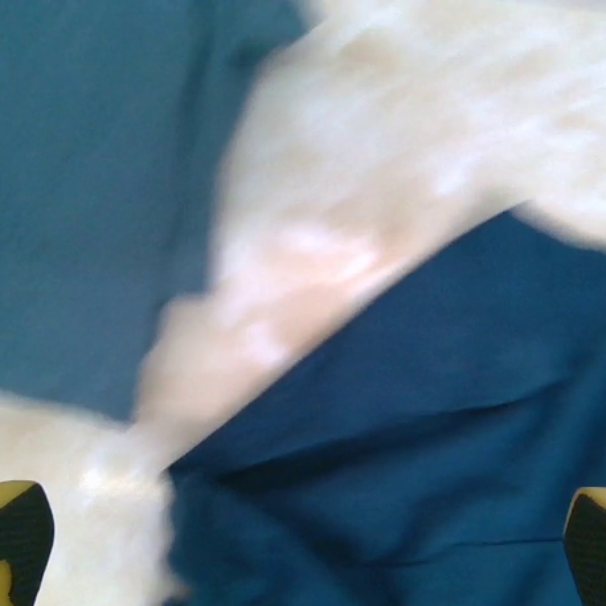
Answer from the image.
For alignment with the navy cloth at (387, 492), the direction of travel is right.
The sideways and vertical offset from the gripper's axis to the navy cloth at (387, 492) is 3.4 centimetres to the right and 8.8 centimetres down.
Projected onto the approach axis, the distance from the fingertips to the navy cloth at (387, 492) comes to 9.6 centimetres.
